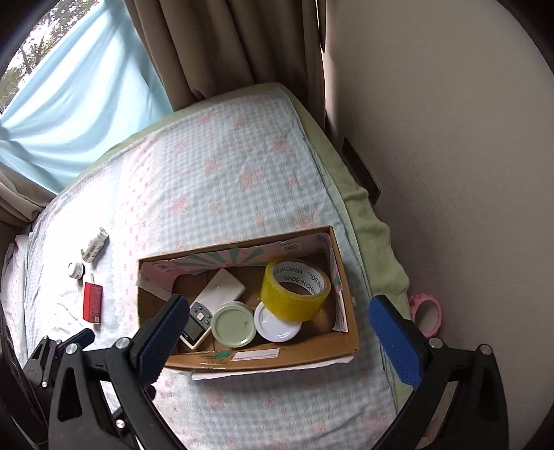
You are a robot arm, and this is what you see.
Given the green-lidded jar at pixel (234, 324) and the white bottle at pixel (94, 245), the farther one from the lens is the white bottle.
The spot at pixel (354, 242) sits 0.344 m from the camera.
The bed at pixel (225, 180) lies at roughly 0.429 m from the camera.
